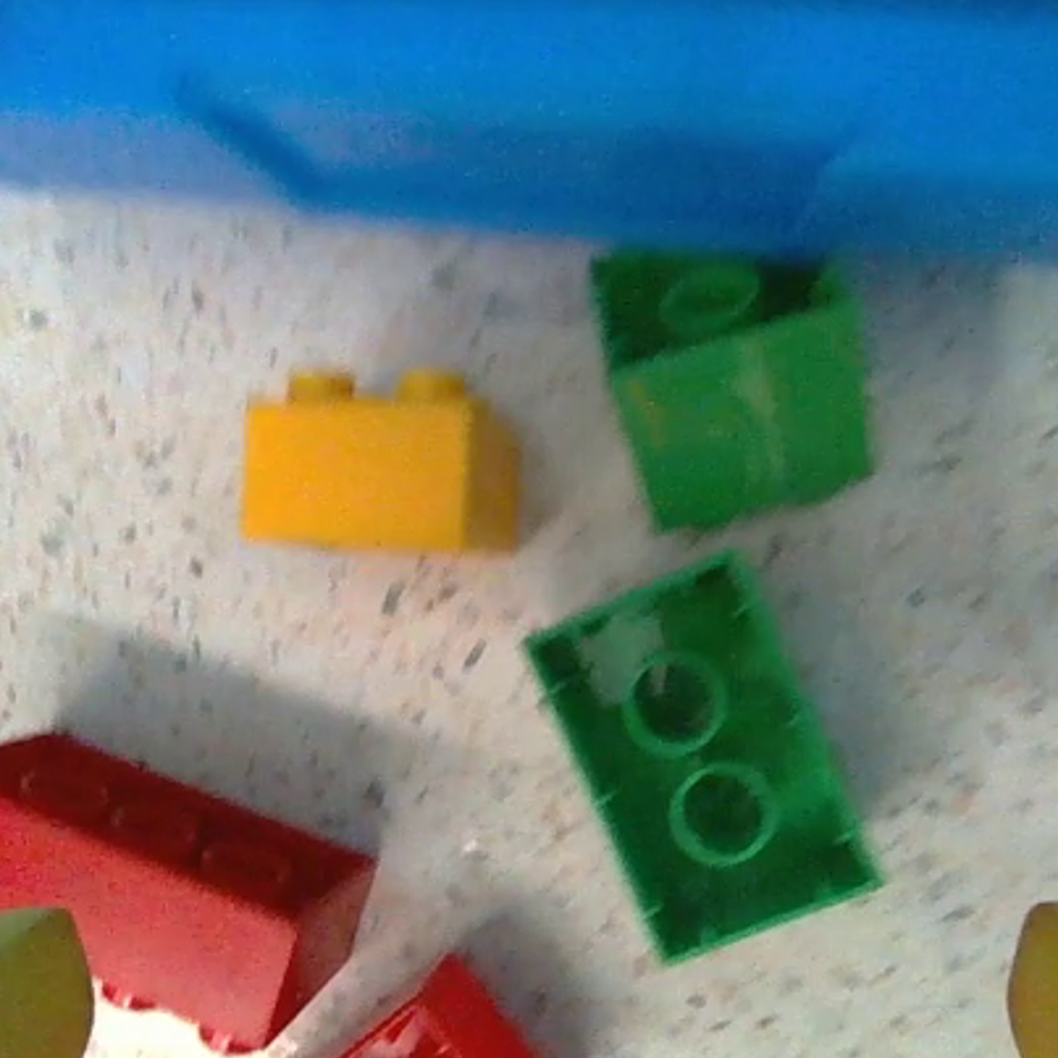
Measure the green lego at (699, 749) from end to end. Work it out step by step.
Physical span ≈ 4.8 cm
Opposite edges: (631, 594), (776, 924)
Span in pixels = √((776 − 631)² + (924 − 594)²) = 360 px
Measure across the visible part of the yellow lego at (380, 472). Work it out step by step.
Physical span ≈ 2.0 cm
Opposite edges: (380, 397), (380, 547)
Span in pixels = 547 − 397 = 150 px
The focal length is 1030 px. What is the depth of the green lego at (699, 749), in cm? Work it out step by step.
Depth = focal length × physical span / span in pixels = 1030 × 4.8 / 360 = 13.7 cm
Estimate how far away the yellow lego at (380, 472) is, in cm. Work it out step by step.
Depth = focal length × physical span / span in pixels = 1030 × 2.0 / 150 = 13.7 cm
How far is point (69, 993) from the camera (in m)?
0.091
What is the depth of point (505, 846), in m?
0.164
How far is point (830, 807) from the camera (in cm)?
14.0
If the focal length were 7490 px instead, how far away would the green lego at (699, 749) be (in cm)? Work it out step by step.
Depth = focal length × physical span / span in pixels = 7490 × 4.8 / 360 = 99.9 cm
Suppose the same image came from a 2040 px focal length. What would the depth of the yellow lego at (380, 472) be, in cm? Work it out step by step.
Depth = focal length × physical span / span in pixels = 2040 × 2.0 / 150 = 27.2 cm
